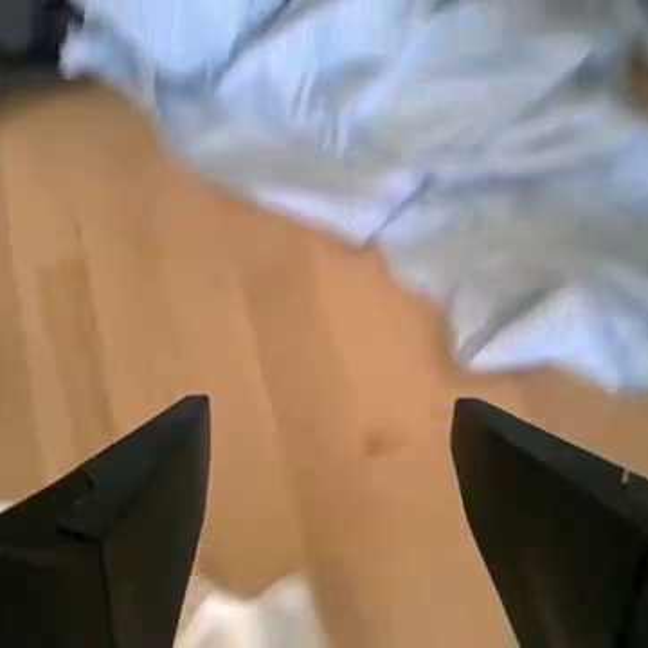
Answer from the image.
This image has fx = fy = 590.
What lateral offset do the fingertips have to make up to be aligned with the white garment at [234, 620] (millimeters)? left 38
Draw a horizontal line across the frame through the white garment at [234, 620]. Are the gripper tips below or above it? above
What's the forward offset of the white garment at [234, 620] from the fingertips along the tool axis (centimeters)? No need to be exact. 14
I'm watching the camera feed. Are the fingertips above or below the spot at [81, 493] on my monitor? above
